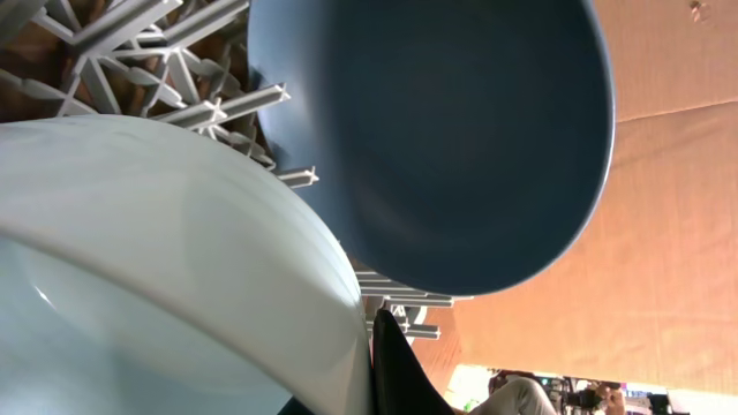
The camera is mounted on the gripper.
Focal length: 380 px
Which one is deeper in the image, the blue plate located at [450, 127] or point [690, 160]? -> Looks like point [690, 160].
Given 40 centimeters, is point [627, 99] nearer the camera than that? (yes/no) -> No
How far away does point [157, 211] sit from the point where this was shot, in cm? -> I'd say 6 centimeters.
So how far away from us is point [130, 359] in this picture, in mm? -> Maybe 126 millimeters.
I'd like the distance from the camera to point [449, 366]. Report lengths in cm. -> Estimated at 66 centimeters.
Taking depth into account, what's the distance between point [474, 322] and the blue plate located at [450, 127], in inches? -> Looks like 23 inches.
